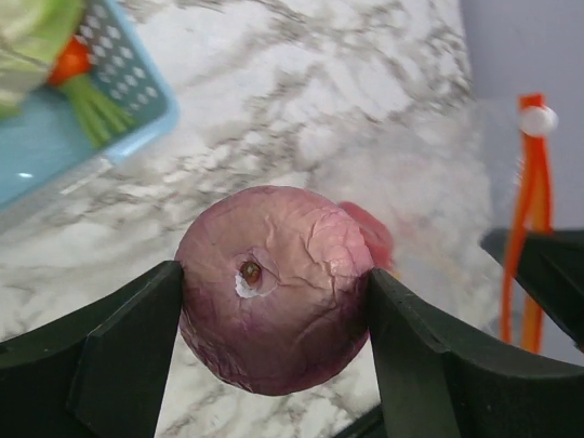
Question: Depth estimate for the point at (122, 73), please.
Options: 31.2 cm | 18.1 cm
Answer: 31.2 cm

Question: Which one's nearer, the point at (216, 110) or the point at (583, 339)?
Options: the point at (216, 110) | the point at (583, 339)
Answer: the point at (583, 339)

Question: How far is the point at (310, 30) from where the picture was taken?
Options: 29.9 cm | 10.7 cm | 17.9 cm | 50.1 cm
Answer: 50.1 cm

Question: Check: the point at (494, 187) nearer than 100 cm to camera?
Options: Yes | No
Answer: Yes

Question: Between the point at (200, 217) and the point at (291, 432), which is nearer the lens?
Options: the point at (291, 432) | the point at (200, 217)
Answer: the point at (200, 217)

